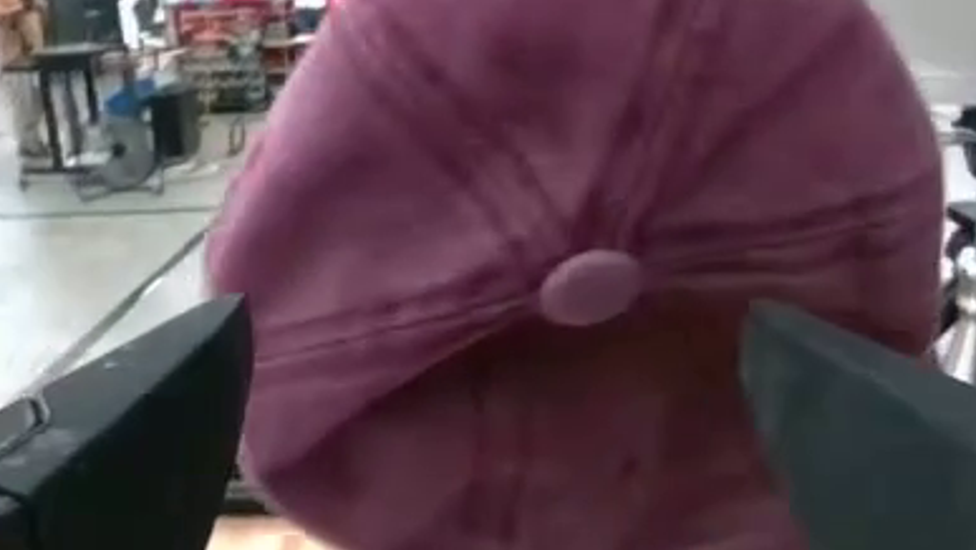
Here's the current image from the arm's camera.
### Operator question: is the cap on the right of the gripper? (yes/no)
Yes

### What's the along-axis gap between the gripper tips and the cap?
13 mm

### Tell me the up/down offset of the cap relative to the end effector's line of sight in the wrist image.
25 mm up

